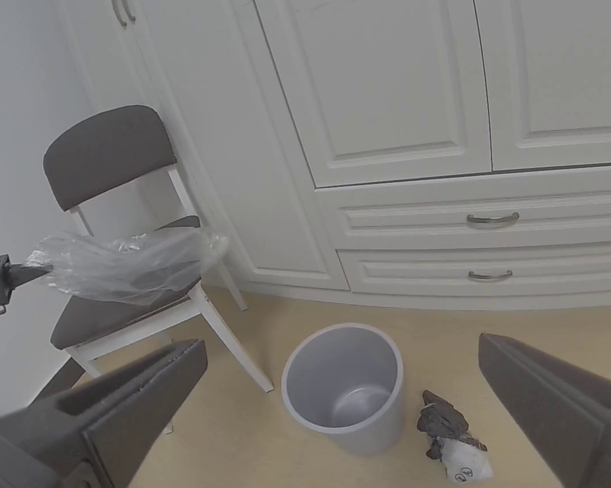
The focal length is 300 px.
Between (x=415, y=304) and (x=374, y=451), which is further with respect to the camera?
(x=415, y=304)

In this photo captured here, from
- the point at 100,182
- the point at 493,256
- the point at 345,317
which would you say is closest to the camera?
the point at 493,256

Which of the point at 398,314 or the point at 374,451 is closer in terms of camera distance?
the point at 374,451

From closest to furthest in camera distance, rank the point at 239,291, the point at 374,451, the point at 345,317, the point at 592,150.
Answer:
the point at 592,150 → the point at 374,451 → the point at 345,317 → the point at 239,291

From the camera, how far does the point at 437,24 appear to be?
37.4cm

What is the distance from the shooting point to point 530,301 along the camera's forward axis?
666 mm

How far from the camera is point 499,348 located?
8.0 cm

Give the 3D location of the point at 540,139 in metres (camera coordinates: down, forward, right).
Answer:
(-0.179, 0.419, 0.431)

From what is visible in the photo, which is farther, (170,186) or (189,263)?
(170,186)

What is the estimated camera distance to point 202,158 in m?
0.801

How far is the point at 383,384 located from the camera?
680 millimetres

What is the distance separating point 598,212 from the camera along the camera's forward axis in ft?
1.398

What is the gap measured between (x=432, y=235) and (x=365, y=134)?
0.275 m

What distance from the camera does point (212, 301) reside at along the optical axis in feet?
3.988

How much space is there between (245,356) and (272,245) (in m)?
0.337

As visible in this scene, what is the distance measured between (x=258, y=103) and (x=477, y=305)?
30.53 inches

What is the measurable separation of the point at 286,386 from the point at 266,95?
595 mm

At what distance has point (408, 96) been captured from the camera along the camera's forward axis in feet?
1.565

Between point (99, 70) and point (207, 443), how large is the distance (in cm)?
115.0

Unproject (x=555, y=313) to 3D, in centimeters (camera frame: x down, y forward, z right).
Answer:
(21.7, 64.5, 66.9)

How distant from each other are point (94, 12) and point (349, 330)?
1127mm

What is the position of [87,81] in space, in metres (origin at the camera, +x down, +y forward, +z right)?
(-0.530, 0.816, -0.788)

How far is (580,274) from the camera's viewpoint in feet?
1.790
